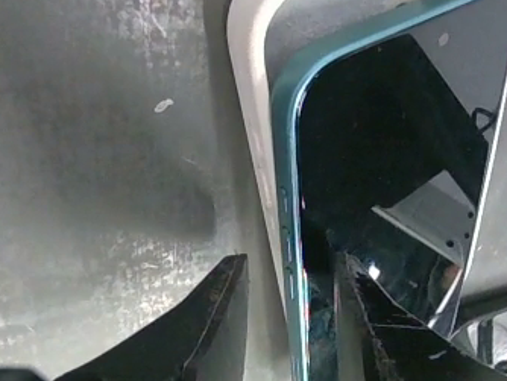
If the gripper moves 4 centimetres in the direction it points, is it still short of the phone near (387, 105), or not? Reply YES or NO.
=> NO
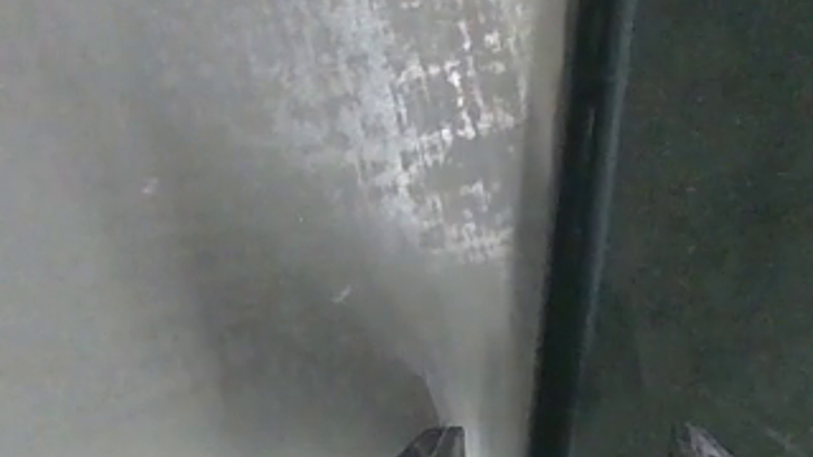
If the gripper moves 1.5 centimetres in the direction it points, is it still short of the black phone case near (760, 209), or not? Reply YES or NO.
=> YES
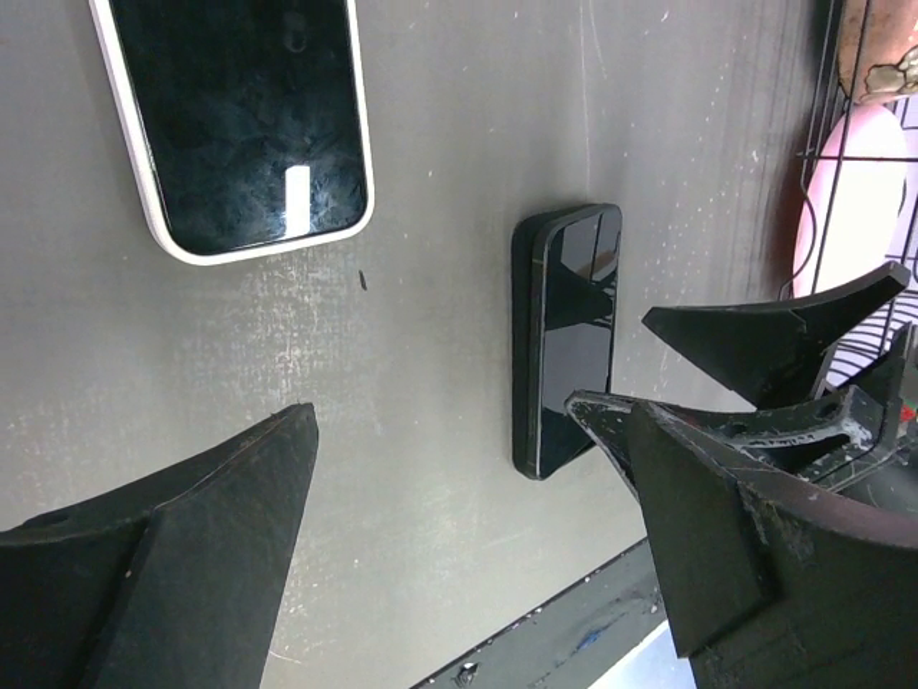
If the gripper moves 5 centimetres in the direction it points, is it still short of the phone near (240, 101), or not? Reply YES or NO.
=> YES
